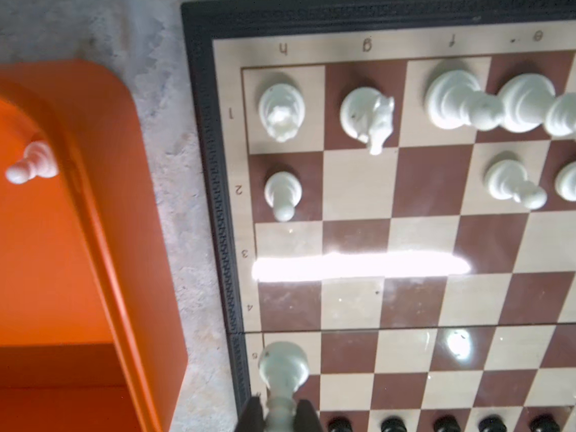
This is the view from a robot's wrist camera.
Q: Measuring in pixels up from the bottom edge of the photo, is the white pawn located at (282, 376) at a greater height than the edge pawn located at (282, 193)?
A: no
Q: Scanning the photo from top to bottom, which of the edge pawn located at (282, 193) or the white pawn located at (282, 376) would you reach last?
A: the white pawn
